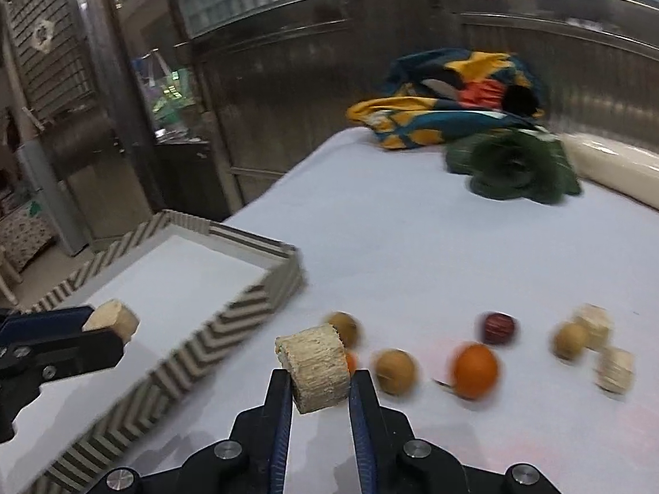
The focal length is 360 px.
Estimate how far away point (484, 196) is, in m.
0.355
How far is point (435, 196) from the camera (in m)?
0.373
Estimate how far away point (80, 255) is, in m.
2.362
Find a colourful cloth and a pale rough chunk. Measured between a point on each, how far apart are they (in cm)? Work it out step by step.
Colourful cloth: pixel (440, 102), depth ≈ 45.4 cm
Pale rough chunk: pixel (311, 354), depth ≈ 11.8 cm
Difference in the image plane ≈ 36.0 cm
Depth difference = 45.4 − 11.8 = 33.6 cm
Straight-line distance = √(difference in the image plane² + depth difference²) = √(36.0² + 33.6²) = 49.2 cm
